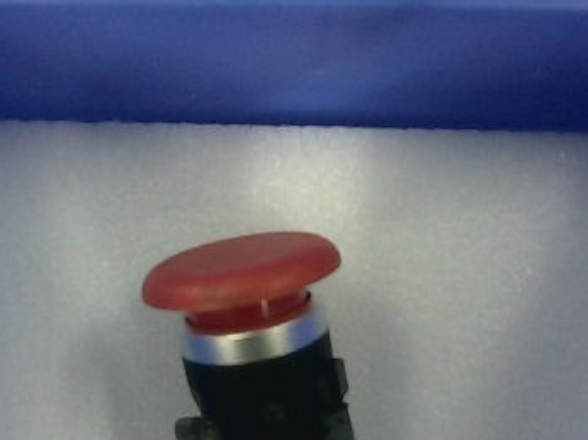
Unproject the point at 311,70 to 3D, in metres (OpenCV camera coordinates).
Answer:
(0.003, -0.029, 0.153)

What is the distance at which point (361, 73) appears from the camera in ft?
0.509

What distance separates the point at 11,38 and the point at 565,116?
0.113 m

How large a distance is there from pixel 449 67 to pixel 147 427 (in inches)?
4.04

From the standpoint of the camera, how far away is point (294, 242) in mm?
159

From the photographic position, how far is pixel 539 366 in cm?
18.0

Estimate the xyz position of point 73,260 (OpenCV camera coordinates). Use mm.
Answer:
(-49, 9, 175)

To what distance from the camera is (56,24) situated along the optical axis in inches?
5.43

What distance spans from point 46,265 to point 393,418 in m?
0.086

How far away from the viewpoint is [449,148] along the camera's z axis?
0.175m

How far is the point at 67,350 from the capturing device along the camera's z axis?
17.7 cm

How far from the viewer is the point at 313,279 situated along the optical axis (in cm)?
15.1

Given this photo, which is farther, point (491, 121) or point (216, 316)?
point (491, 121)

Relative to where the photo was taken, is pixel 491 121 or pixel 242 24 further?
pixel 491 121

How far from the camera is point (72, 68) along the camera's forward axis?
15.2cm

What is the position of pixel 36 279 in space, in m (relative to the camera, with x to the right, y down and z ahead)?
(-0.058, 0.013, 0.175)

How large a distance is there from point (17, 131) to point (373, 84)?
3.06 inches

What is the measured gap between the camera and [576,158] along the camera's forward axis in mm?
176

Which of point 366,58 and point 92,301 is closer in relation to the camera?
point 366,58

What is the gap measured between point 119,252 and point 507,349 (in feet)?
0.294
